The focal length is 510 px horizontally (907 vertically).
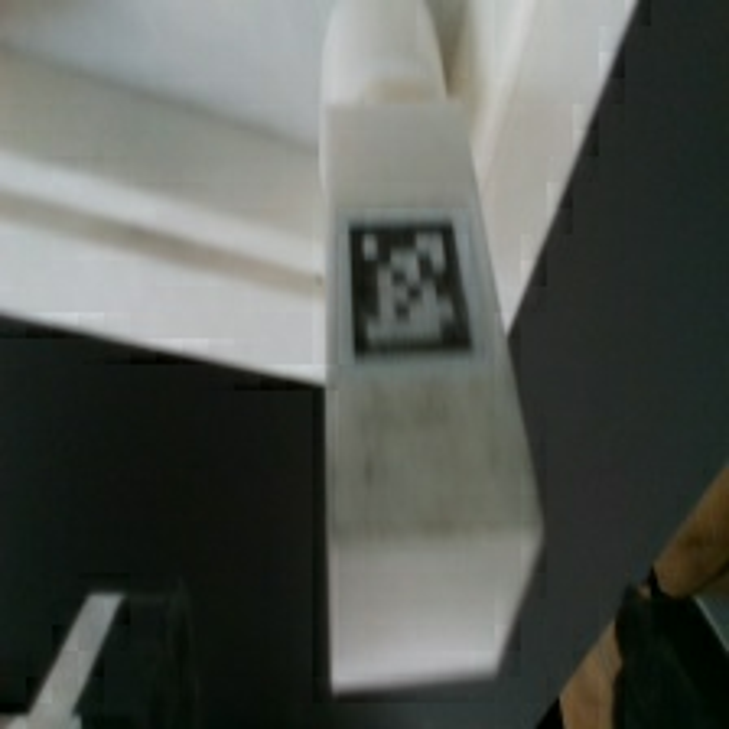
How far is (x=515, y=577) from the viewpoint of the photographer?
0.252ft

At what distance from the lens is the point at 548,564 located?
272 mm

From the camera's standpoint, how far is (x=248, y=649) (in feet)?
0.980

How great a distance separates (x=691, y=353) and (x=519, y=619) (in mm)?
133

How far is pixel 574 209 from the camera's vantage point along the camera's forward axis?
172 mm

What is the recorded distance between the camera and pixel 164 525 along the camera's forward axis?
0.241 m

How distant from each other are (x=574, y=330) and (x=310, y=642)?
181 millimetres

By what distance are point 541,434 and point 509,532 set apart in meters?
0.162

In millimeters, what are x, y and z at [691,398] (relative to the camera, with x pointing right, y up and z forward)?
(136, -9, 219)

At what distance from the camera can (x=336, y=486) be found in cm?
7.4

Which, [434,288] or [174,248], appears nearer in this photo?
[434,288]

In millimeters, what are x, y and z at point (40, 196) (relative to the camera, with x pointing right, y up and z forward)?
(-82, 23, 129)

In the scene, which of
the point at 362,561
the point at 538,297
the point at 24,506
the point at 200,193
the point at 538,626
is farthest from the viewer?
the point at 538,626

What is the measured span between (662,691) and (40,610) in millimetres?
294

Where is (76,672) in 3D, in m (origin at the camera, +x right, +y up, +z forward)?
(-0.040, -0.024, 0.070)

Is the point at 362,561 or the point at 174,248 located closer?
the point at 362,561

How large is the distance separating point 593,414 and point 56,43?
20.7 cm

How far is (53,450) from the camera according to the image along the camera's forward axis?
0.215 meters

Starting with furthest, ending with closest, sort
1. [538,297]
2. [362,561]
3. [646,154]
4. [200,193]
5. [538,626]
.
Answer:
1. [538,626]
2. [538,297]
3. [646,154]
4. [200,193]
5. [362,561]

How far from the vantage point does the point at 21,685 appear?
306 mm

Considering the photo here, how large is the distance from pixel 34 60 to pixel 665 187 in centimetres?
19.1

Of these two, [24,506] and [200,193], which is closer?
[200,193]

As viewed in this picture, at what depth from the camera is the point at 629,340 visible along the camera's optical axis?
20.1 cm
